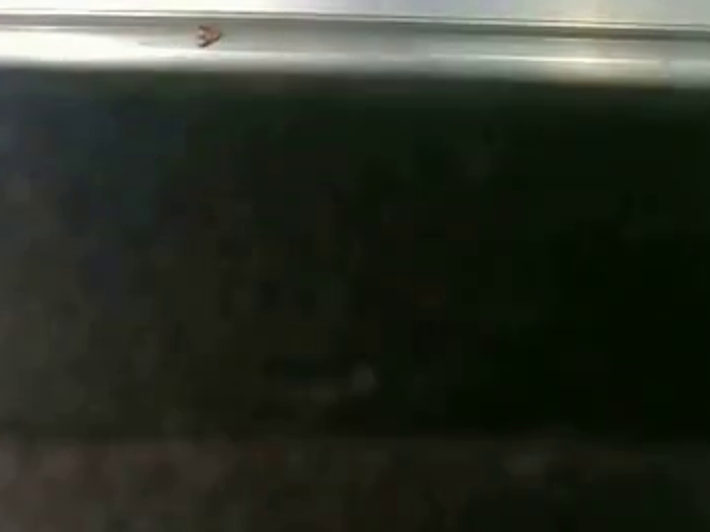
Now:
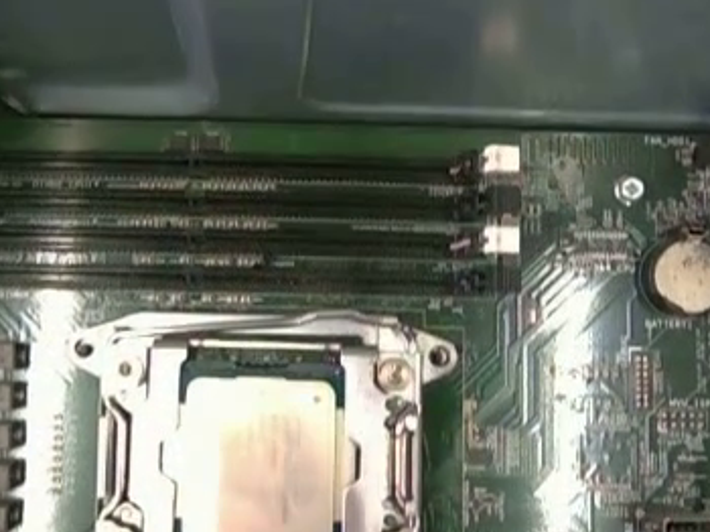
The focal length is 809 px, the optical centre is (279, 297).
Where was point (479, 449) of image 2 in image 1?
out of view
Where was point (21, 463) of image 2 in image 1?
out of view
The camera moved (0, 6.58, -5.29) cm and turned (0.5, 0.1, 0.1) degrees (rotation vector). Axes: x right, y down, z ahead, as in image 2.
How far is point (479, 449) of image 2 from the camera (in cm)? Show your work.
Match in image 1: out of view, so can't triangulate
Estimated depth ~ 21.2 cm
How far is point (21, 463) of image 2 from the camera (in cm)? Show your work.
Match in image 1: out of view, so can't triangulate
Estimated depth ~ 21.0 cm
